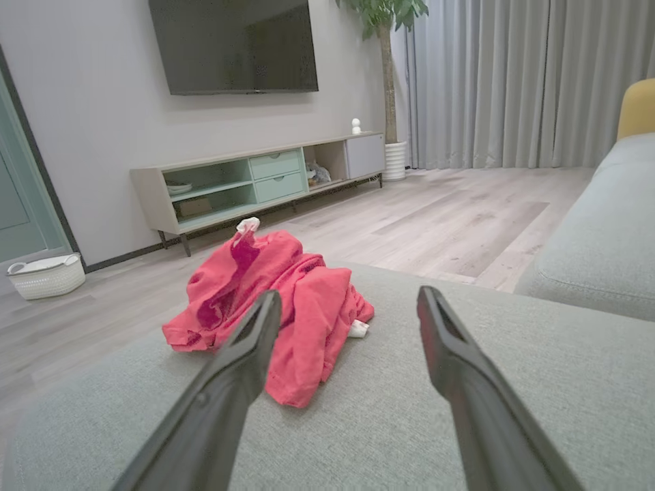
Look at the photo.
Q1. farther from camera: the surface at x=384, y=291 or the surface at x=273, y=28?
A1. The surface at x=273, y=28

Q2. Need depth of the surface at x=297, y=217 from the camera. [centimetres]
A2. Approx. 254 cm

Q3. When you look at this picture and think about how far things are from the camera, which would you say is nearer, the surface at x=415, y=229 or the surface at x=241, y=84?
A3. The surface at x=415, y=229

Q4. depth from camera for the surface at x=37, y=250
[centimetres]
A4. Approx. 202 cm

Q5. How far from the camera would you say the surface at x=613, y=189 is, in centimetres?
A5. Approx. 82 cm

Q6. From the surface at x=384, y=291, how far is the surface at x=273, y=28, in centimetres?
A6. Approx. 258 cm

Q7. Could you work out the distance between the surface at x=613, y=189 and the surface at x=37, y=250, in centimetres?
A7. Approx. 271 cm

